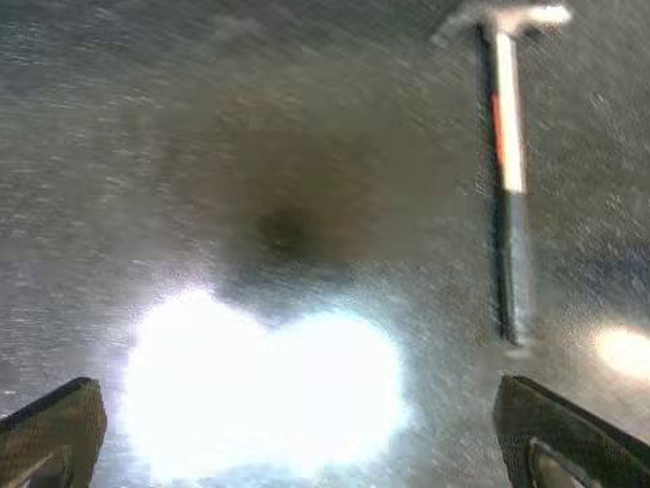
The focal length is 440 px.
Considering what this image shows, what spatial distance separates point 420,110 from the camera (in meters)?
0.25

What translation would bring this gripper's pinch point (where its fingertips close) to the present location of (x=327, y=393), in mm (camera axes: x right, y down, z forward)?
(6, 50, 142)

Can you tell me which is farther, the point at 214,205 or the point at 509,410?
the point at 214,205

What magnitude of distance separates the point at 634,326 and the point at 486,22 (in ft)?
0.62

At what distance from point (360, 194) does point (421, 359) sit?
0.317 ft

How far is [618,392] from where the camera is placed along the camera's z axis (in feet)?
0.84

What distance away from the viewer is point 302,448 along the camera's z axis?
0.786 ft

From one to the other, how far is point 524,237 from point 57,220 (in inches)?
10.07

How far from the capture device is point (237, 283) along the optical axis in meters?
0.24

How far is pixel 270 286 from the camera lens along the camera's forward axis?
9.43 inches

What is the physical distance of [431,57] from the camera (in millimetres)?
249

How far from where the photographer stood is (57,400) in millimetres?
79

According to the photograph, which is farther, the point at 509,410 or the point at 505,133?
the point at 505,133

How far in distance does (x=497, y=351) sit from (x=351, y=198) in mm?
117

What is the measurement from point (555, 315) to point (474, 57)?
15.0 centimetres

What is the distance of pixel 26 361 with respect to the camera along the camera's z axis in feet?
0.75

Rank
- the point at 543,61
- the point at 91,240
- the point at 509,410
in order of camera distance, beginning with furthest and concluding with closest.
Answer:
1. the point at 543,61
2. the point at 91,240
3. the point at 509,410

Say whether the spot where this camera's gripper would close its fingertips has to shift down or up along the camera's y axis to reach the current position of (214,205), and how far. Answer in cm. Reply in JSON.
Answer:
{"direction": "up", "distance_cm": 5.2}

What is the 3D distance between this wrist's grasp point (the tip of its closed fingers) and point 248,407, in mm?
154

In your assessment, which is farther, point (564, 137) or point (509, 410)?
point (564, 137)

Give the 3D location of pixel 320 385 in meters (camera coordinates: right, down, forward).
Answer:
(-0.003, 0.077, 0.241)

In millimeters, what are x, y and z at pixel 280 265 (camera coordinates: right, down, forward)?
(-24, 11, 240)

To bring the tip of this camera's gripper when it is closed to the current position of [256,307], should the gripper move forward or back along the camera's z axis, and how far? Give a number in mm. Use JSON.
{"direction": "forward", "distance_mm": 140}

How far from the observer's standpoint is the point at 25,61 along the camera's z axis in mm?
231

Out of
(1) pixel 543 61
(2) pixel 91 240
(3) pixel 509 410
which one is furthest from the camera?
(1) pixel 543 61

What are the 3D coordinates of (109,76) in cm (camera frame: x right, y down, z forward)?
(-11.8, -9.1, 23.4)

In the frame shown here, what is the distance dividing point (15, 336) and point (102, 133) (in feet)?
0.39
